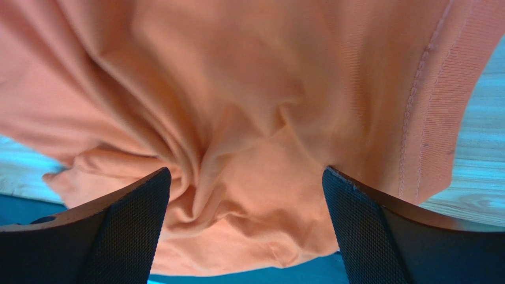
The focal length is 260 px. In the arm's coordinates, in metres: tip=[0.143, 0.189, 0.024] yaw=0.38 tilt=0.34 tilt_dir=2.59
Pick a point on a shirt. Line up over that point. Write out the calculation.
Shirt: at (249, 148)
Going straight down, the gripper lands at: (252, 157)
Offset right in the image ≈ -0.001 m
Offset up in the image ≈ 0.007 m
Image right, in the arm's axes = (cos(yaw), sin(yaw)) = (cos(0.38), sin(0.38)) = (0.929, 0.371)
Image up, in the arm's axes = (-sin(yaw), cos(yaw)) = (-0.371, 0.929)
Move = offset right * image right + offset up * image up = -0.001 * (0.929, 0.371) + 0.007 * (-0.371, 0.929) = (-0.004, 0.006) m
Goal = tip + move = (0.143, 0.189) + (-0.004, 0.006) = (0.139, 0.195) m
Distance to move = sqrt((-0.004)^2 + 0.006^2) = 0.007 m
Already lined up (within 0.02 m)? 0.007 < 0.02, so yes
